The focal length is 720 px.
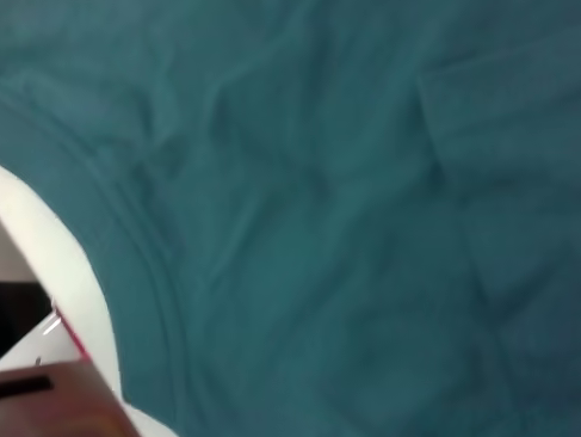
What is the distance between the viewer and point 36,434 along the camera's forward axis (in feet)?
2.10

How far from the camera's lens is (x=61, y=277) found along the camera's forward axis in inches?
10.50

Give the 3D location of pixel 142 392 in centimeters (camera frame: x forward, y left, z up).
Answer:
(24.6, 5.1, -6.0)

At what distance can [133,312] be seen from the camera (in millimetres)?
249

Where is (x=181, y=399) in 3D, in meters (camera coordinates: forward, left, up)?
(0.240, 0.036, -0.061)

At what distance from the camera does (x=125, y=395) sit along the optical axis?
0.25m

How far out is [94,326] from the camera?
0.26 metres

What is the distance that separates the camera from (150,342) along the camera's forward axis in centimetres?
24.5

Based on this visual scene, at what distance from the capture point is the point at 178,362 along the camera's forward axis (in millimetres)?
241

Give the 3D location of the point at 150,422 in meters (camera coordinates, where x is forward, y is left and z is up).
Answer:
(0.248, 0.048, -0.070)

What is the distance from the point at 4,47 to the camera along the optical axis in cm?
28.6

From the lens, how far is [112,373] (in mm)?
255
